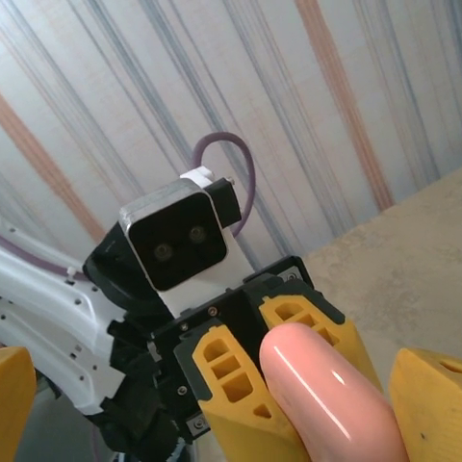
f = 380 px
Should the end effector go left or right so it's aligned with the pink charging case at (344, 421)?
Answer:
right
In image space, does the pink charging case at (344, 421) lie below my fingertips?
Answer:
yes
